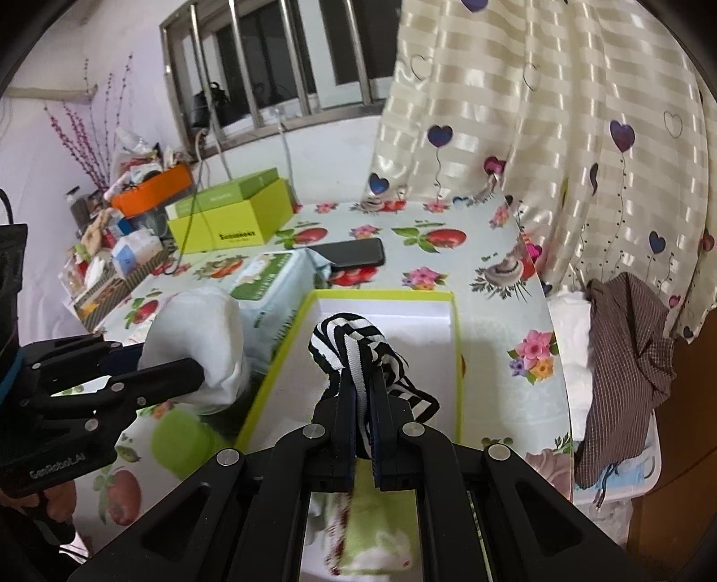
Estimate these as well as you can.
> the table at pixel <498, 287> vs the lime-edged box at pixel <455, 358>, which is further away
table
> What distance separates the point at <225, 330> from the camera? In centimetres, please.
12.3
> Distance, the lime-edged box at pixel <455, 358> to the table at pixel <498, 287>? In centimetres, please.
14.1
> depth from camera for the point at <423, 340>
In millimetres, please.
265
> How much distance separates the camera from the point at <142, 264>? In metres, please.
0.548
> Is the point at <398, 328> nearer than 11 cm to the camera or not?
no
